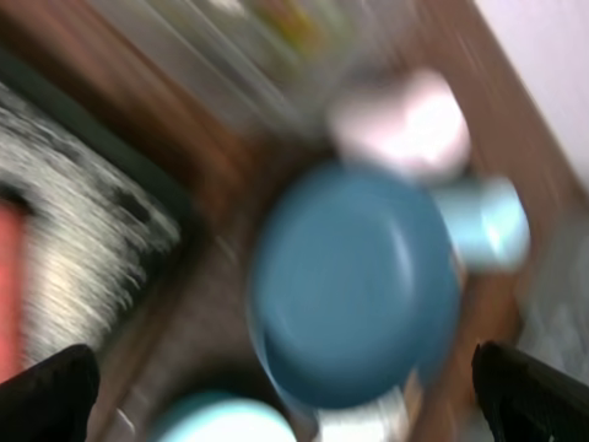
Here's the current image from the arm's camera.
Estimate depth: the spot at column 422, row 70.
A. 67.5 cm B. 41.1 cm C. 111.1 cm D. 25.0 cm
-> B
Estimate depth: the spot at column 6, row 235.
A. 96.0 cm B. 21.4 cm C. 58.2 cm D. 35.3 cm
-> B
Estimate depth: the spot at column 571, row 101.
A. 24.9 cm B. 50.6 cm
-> B
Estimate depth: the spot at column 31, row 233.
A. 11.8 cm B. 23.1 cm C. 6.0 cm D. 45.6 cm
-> B
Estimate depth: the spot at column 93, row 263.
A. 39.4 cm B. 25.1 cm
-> B
